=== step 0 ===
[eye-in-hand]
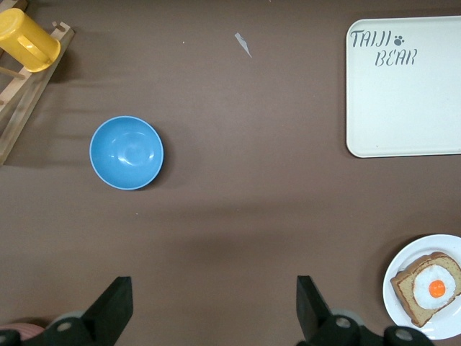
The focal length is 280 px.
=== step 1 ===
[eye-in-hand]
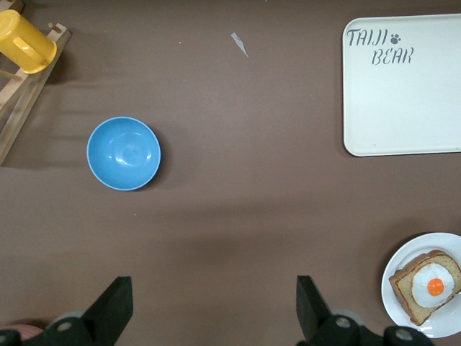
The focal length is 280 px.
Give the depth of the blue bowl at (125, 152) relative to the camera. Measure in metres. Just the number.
0.54
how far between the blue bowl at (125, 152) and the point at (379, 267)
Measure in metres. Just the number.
0.57
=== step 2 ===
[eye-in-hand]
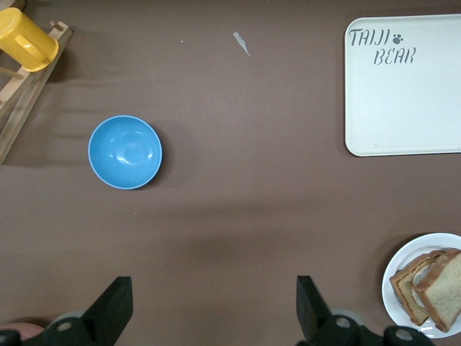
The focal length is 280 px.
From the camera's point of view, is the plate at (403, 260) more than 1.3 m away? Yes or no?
No
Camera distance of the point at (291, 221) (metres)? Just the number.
0.57
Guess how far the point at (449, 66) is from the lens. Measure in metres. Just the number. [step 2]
0.54
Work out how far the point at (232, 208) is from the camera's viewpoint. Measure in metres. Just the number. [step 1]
0.57
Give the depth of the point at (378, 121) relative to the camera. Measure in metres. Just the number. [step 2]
0.55
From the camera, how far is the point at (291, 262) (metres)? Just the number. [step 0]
0.58
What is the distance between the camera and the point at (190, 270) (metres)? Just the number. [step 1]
0.58
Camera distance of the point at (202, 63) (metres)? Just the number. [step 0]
0.54
